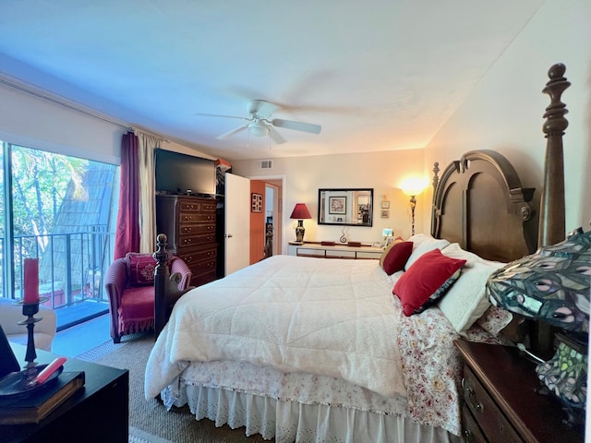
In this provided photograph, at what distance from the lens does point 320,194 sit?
450cm

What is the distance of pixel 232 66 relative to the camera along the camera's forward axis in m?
1.85

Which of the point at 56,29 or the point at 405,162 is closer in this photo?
the point at 56,29

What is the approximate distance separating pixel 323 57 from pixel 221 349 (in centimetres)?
203

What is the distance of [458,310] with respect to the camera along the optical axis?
3.78 feet

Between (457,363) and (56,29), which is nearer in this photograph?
(457,363)

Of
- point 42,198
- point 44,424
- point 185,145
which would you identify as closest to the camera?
point 44,424

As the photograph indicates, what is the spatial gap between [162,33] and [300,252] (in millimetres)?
3349

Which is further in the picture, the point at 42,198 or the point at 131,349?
the point at 42,198

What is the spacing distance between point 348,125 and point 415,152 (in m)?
1.66

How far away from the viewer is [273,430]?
1385 millimetres

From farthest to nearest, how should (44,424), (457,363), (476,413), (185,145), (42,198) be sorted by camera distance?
1. (185,145)
2. (42,198)
3. (457,363)
4. (476,413)
5. (44,424)

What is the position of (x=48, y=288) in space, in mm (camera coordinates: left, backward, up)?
(3155, -3076, -855)

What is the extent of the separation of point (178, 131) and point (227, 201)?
1.38 meters

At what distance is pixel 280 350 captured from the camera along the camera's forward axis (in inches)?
50.6

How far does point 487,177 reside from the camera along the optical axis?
1.57m

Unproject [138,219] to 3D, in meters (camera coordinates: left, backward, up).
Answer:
(2.06, -3.15, 0.03)

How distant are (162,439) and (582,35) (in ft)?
9.27

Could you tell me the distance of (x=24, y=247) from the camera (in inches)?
106

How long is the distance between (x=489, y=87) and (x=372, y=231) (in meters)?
2.76

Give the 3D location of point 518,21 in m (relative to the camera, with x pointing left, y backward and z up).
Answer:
(-1.26, -1.36, 1.13)

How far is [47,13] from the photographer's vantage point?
137cm

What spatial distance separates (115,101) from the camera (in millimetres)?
2473
